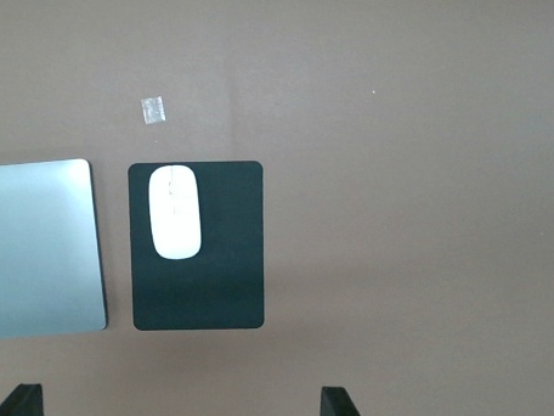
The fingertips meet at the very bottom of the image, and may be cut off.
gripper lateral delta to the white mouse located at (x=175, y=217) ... left by 3 cm
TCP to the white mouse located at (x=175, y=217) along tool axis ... 40 cm
